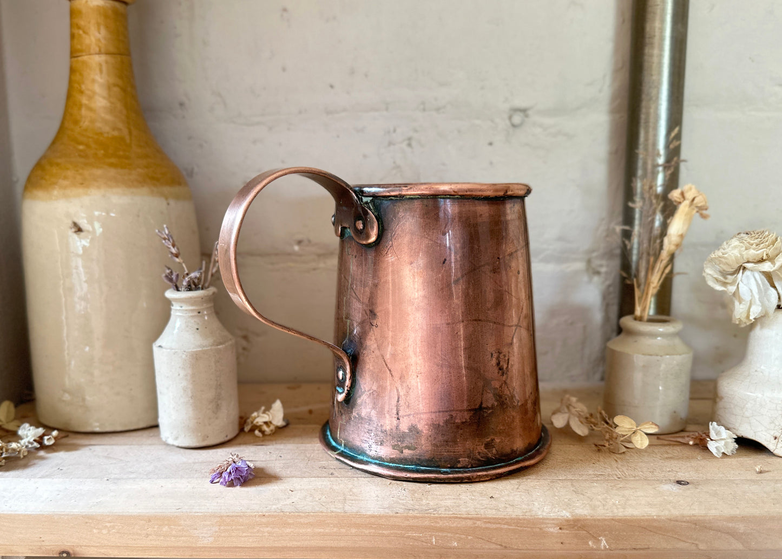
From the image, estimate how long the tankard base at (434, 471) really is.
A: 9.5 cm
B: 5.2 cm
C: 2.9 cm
A

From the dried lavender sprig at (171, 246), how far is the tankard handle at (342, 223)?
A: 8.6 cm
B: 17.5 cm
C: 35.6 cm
A

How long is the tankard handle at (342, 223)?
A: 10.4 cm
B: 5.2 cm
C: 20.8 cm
A

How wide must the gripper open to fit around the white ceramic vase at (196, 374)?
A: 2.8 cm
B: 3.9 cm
B

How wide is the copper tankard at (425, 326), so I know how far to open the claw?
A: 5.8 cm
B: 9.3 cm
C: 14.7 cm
B

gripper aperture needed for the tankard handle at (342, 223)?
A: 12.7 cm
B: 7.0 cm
B

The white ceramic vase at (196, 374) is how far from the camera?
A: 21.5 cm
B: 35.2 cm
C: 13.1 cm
B

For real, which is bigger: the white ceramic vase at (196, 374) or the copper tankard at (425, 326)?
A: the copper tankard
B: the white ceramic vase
A

